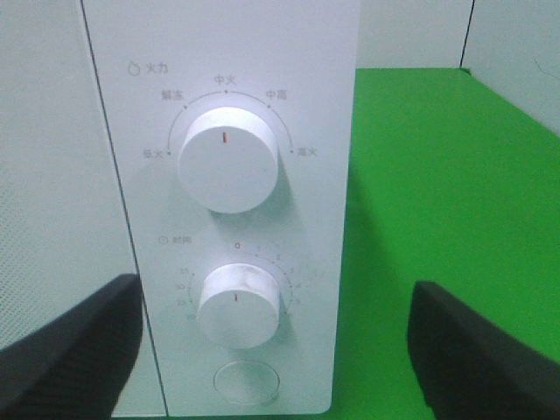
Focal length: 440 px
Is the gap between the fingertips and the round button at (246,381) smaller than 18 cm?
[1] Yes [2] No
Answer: [1] Yes
